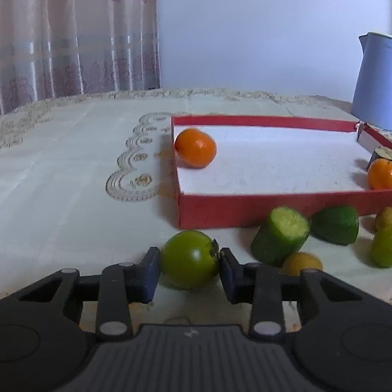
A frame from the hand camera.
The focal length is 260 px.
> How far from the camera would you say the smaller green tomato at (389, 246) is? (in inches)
About 6.0 in from the camera.
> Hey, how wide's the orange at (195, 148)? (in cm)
I'd estimate 4.5 cm.
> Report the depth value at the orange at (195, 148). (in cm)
It's roughly 26.1 cm from the lens.
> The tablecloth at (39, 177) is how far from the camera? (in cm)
26.9 cm or so.
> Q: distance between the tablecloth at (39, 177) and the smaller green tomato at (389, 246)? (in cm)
Estimated: 35.0 cm.
